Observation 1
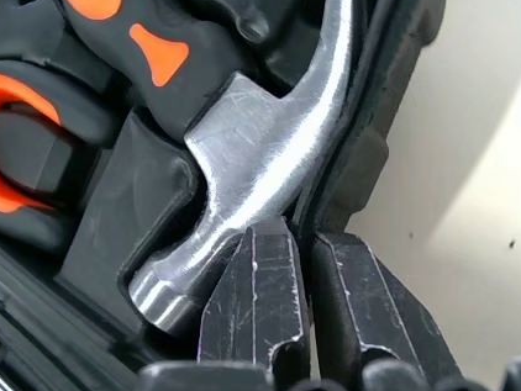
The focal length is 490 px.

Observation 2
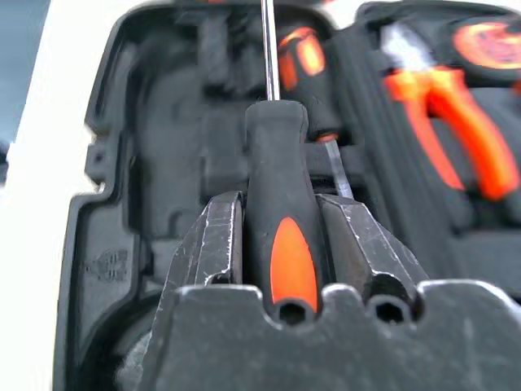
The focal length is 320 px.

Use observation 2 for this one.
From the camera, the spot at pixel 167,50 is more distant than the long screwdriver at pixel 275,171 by 0.113 m.
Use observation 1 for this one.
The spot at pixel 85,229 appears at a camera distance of 0.140 m.
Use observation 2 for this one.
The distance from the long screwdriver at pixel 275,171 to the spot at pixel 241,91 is 0.114 m.
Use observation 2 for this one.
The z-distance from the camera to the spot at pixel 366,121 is 0.167 m.
